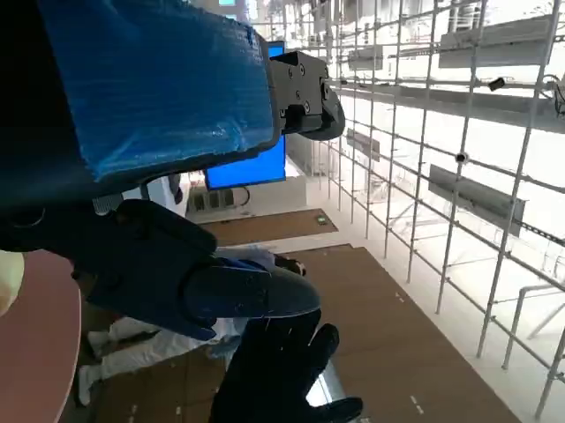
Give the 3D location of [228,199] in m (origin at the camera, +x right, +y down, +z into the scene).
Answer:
(-0.559, -0.147, 3.659)

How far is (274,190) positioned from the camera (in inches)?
147.42

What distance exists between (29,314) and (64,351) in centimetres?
4.2

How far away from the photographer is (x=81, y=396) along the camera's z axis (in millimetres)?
1696

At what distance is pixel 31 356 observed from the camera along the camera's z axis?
0.894 ft

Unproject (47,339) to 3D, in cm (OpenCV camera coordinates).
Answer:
(-19.3, 10.4, 28.2)

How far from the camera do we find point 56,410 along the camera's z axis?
253mm

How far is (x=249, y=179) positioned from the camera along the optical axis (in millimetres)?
1323

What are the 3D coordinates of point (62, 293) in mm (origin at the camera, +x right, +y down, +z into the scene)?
(-189, 69, 296)

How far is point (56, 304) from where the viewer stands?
293 millimetres

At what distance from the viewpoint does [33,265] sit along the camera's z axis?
0.939 ft

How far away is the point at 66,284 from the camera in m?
0.30

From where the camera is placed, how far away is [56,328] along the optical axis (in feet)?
0.95

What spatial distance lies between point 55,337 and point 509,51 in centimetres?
240.3
